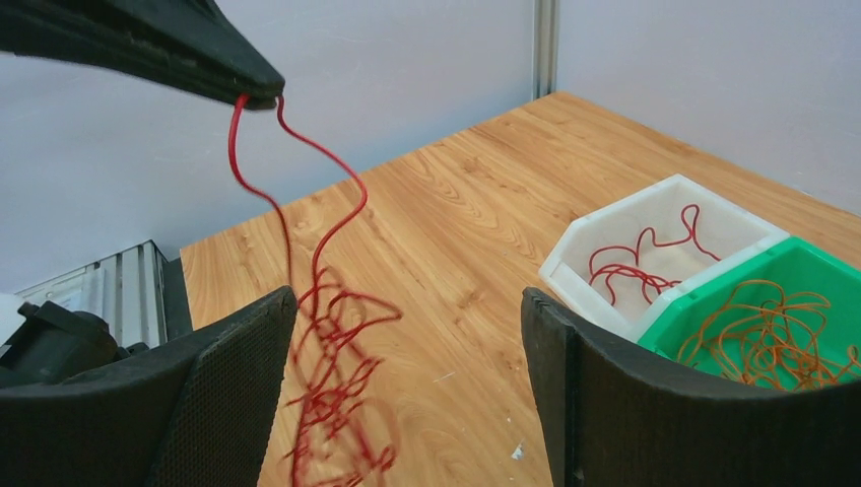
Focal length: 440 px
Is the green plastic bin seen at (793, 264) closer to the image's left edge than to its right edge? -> no
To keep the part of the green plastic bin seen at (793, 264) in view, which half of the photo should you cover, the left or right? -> left
